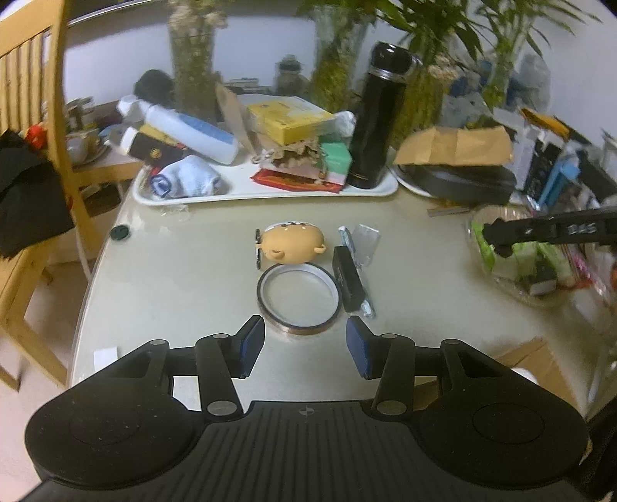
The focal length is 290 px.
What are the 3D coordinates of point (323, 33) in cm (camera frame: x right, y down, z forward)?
(3.0, -38.6, 38.2)

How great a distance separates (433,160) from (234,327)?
0.371 metres

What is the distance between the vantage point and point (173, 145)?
1.311 ft

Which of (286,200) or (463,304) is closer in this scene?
(463,304)

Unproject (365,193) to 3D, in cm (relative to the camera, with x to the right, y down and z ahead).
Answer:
(9.1, -9.7, 42.3)

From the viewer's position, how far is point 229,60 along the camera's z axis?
79.6 cm

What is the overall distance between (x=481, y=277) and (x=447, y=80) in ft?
1.075

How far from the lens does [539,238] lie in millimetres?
159

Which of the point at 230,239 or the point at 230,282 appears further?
the point at 230,239

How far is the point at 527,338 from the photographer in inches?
11.32

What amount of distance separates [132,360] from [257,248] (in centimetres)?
24.4

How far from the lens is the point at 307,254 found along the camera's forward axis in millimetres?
301

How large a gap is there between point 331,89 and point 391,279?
0.353 meters

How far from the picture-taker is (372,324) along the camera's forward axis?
0.944 ft

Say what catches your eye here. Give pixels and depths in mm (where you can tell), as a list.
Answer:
- tape ring (299,295)
- slim black box (349,280): 290 mm
- tan cartoon-face toy (295,243): 297 mm

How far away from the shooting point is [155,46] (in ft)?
2.270

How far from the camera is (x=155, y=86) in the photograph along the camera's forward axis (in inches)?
23.21
